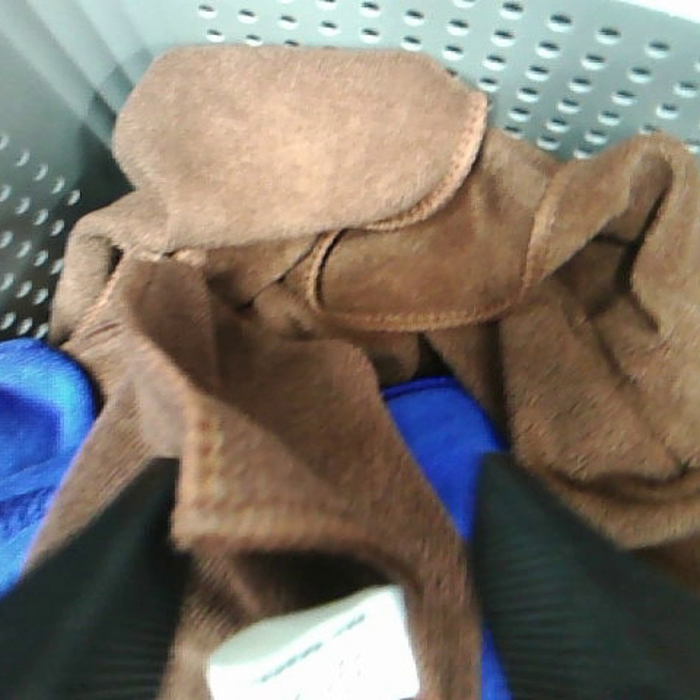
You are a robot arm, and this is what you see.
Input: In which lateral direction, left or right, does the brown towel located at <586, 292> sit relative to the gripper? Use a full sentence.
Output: The lateral correction needed for the brown towel located at <586, 292> is to the right.
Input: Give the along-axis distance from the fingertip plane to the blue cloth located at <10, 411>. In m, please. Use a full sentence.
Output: The along-axis distance from the fingertips to the blue cloth located at <10, 411> works out to 0.071 metres.
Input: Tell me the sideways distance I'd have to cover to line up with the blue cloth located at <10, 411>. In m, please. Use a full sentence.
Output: Compared with the fingertips, the blue cloth located at <10, 411> sits off to the side by 0.083 metres to the left.
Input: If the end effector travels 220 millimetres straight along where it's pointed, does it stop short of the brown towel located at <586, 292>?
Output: No
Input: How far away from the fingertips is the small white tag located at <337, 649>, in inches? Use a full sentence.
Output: Distance from the claw tips to the small white tag located at <337, 649> is estimated at 0.9 inches.
